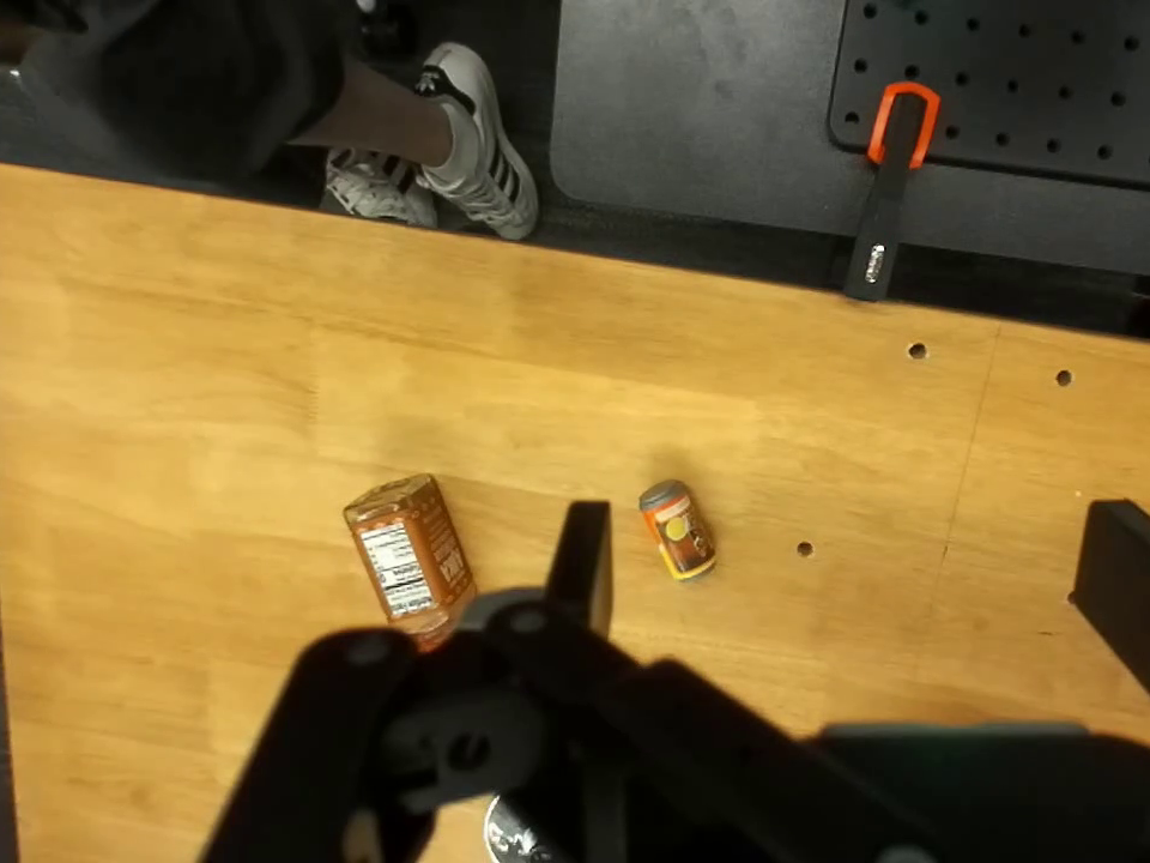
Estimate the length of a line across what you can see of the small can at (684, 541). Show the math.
Actual span ~ 5.8 cm
Endpoints: (658, 483), (700, 574)
Span in pixels = sqrt((700 - 658)**2 + (574 - 483)**2) = 100 px
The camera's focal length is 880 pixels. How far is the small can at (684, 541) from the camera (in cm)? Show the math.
Distance = focal length * actual span / span in pixels = 880 * 5.8 / 100 = 51.0 cm
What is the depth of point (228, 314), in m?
0.521
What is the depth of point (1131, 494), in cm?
49.4
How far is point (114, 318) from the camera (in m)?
0.529
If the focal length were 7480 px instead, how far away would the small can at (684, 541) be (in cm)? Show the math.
Distance = focal length * actual span / span in pixels = 7480 * 5.8 / 100 = 433.8 cm
